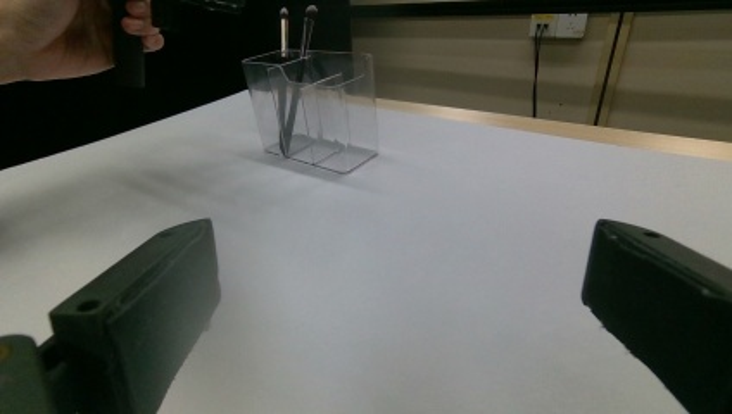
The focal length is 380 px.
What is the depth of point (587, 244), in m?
0.245
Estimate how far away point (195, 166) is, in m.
0.413
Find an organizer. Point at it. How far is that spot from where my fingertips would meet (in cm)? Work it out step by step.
Where the fingertips would meet: pixel (395, 228), depth ≈ 11.2 cm
Organizer: pixel (311, 90), depth ≈ 33.1 cm
Ahead = object depth - fingertip depth = 33.1 - 11.2 = 21.9 cm
Right of the fingertips ≈ -5.6 cm
Down from the fingertips ≈ -10.9 cm
Distance = sqrt(ahead^2 + right^2 + down^2) = sqrt(21.9^2 + (-5.6)^2 + (-10.9)^2) = 25.1 cm
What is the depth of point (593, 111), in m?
1.323
